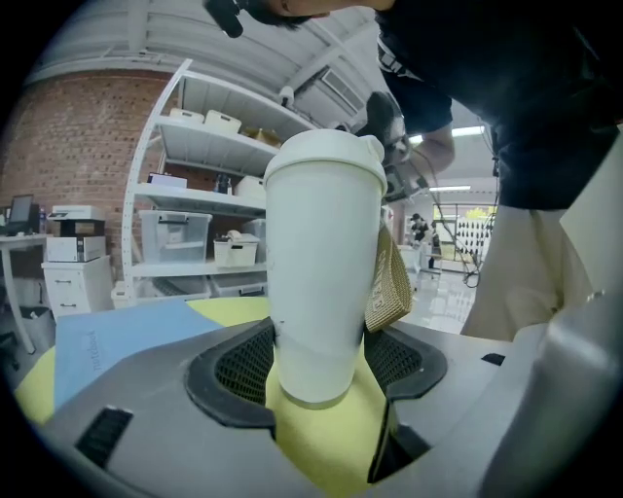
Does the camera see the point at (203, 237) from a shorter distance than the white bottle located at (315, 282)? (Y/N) N
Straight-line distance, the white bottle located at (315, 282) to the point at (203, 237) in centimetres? 98.6 cm
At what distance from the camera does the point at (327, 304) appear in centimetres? 6.8 cm
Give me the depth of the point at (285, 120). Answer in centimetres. 107.4 cm
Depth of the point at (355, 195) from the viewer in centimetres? 6.4 cm
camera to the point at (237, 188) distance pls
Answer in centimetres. 98.9 cm
